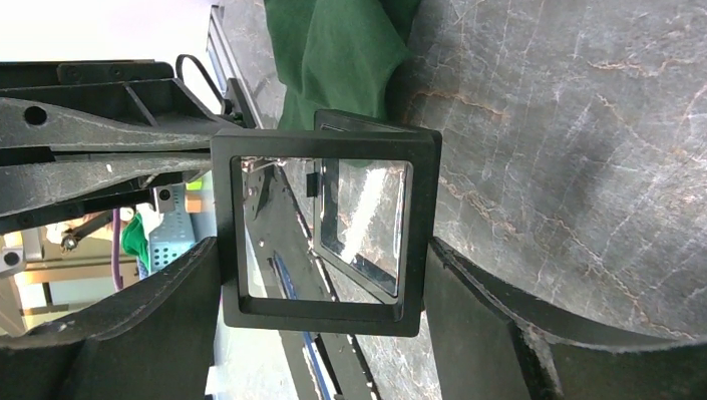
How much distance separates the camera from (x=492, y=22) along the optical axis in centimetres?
17.5

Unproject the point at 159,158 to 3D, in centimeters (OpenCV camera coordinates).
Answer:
(-7.3, -1.5, 15.8)

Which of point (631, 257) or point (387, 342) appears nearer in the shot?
point (631, 257)

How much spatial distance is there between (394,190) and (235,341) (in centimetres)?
49.7

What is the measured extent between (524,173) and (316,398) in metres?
0.252

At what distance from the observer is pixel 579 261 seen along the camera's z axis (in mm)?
146

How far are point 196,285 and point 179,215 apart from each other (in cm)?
78.2

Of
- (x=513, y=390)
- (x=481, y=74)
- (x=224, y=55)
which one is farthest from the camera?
(x=224, y=55)

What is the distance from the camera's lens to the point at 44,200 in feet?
0.551

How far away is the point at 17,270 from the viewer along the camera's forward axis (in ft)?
2.603

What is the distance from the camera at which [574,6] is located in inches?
5.72

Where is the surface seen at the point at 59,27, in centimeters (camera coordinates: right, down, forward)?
(-42.8, -25.1, 59.8)

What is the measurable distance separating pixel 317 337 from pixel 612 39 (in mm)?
271

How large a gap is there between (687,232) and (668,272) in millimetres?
12

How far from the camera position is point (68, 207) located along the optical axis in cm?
19.3

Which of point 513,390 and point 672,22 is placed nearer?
point 513,390

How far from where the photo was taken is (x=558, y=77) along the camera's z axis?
0.494 ft

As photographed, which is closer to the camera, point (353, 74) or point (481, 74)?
point (481, 74)

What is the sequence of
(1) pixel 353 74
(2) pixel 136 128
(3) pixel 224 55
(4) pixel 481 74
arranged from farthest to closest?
(3) pixel 224 55
(1) pixel 353 74
(4) pixel 481 74
(2) pixel 136 128

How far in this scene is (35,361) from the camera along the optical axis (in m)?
0.048

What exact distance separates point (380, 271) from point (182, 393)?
0.254 feet

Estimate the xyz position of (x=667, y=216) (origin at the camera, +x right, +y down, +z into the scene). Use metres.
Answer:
(0.086, 0.004, 0.123)

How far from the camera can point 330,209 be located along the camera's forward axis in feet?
0.512
